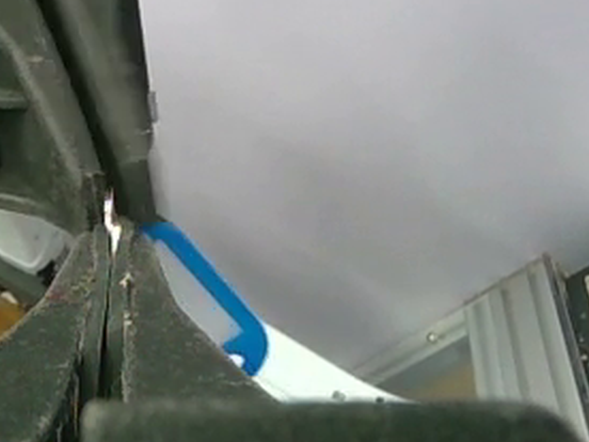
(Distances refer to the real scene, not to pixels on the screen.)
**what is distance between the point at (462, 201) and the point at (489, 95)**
4.6 inches

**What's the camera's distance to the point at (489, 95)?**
28.9 inches

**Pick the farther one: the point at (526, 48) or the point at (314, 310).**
the point at (314, 310)

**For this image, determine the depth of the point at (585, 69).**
28.0 inches

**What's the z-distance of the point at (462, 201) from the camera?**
31.8 inches

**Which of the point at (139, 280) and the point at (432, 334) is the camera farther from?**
the point at (432, 334)

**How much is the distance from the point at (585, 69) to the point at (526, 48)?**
2.0 inches

